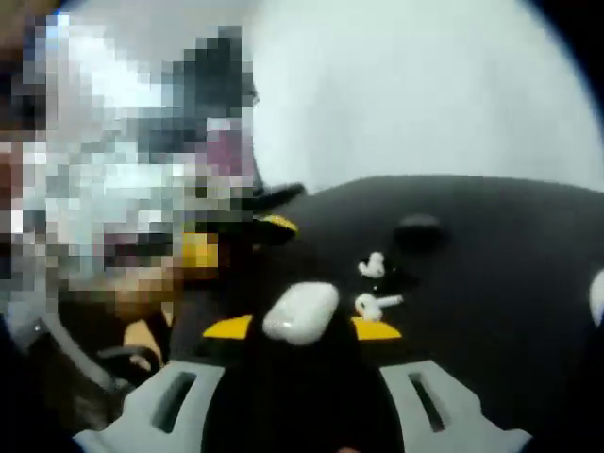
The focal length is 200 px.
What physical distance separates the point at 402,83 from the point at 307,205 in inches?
19.47

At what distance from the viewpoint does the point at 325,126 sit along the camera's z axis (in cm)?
82.5

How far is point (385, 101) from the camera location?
521mm

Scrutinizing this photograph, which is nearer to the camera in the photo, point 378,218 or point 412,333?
point 412,333

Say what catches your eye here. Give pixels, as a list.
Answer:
- white charging case [300,313]

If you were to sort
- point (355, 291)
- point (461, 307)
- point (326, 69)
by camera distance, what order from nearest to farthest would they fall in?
point (461, 307)
point (355, 291)
point (326, 69)

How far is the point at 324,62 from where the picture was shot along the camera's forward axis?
0.614 m

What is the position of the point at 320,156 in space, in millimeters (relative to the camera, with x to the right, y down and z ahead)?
(90, -360, 948)

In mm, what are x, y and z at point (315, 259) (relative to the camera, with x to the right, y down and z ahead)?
(16, 37, 240)

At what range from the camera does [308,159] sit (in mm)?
1038

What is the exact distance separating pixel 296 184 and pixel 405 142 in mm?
824

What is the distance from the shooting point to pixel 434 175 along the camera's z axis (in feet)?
1.639

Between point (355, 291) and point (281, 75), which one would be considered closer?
point (355, 291)

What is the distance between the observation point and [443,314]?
0.321ft

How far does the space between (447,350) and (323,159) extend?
3.166ft

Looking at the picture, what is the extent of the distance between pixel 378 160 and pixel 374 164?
3.3 centimetres

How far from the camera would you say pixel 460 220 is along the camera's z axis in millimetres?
203

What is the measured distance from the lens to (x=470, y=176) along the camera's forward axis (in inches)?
14.86
